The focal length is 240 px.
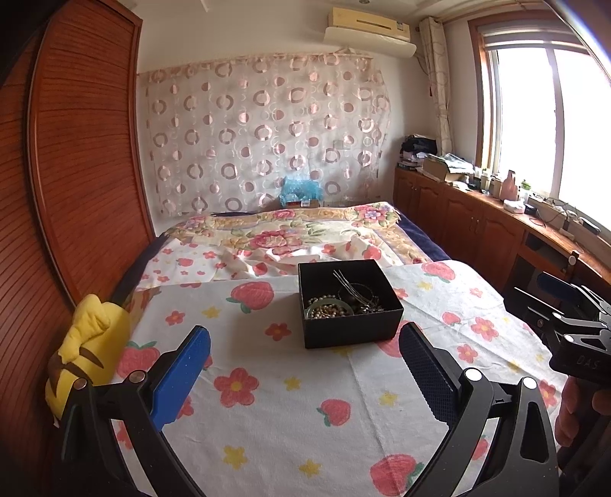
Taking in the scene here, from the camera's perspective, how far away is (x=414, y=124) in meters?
1.889

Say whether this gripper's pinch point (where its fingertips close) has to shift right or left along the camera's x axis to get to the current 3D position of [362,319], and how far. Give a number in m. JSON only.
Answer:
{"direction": "right", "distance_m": 0.068}

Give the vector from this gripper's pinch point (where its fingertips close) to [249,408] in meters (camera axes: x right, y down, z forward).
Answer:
(-0.060, 0.126, 0.084)

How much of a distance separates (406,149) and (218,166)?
5.754ft

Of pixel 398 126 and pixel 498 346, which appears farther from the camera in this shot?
pixel 398 126

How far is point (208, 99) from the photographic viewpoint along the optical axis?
152.1 cm

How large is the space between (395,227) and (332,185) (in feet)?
3.271

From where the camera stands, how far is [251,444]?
17.7 cm

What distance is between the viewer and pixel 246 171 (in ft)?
6.298

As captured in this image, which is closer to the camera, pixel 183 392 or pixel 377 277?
pixel 183 392

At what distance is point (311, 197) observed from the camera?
2020mm

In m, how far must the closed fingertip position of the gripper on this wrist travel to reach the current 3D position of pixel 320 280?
0.245

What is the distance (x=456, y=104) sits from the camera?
4.735 feet

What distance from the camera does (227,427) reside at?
19.0 cm

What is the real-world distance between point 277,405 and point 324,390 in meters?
0.056

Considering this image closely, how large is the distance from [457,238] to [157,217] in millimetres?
2589

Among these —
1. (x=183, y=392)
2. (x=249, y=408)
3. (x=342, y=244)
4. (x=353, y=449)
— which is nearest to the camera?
(x=183, y=392)

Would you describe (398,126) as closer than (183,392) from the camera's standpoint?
No

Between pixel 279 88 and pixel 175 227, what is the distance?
141.7 cm

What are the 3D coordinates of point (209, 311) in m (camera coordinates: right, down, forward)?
(-0.154, 0.083, 0.350)

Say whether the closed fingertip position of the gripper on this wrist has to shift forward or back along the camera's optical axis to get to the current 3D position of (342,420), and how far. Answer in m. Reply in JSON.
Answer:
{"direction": "forward", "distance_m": 0.071}

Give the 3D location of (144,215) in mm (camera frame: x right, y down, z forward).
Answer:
(-877, -246, 1049)

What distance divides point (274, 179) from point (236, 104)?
30.34 inches

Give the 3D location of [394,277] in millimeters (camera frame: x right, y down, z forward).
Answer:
(169, 33, 423)

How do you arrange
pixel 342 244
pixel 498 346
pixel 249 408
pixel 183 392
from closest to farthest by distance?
pixel 183 392
pixel 249 408
pixel 498 346
pixel 342 244

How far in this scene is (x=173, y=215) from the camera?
196.0 cm

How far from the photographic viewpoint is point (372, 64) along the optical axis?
5.051 ft
